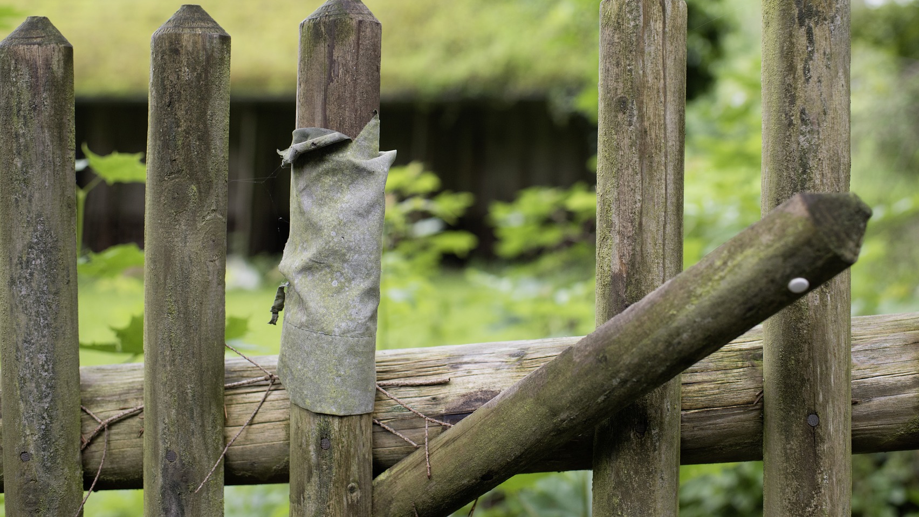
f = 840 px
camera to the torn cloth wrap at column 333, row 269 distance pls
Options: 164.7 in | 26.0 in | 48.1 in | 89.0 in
26.0 in
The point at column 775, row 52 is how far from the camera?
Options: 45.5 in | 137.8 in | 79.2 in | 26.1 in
26.1 in
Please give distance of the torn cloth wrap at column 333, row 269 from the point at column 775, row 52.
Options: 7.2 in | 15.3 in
15.3 in
